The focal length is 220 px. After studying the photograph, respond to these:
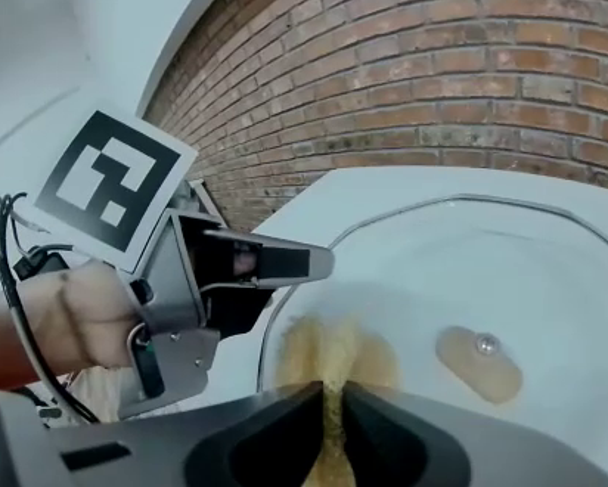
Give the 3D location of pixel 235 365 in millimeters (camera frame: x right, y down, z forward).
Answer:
(-82, 136, 229)

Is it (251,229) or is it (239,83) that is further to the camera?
(251,229)

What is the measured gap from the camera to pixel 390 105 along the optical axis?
21.11 inches

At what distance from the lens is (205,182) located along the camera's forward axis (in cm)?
167.4

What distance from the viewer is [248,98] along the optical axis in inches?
33.97

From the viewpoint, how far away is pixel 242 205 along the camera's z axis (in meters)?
1.50

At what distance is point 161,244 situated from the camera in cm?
9.9

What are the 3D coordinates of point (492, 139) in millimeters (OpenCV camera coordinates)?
(433, -265, 404)

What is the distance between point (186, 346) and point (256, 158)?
1.09 m

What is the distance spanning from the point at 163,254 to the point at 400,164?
673mm

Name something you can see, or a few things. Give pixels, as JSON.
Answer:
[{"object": "knob", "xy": [478, 357]}, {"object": "sponge", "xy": [326, 357]}]

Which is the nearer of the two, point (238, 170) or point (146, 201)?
point (146, 201)

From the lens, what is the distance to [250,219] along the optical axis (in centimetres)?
155.2

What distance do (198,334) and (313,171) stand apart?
0.84m

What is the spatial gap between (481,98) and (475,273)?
1.516 feet

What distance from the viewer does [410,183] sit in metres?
0.43

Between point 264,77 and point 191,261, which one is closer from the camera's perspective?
point 191,261

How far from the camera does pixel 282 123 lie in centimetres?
83.5
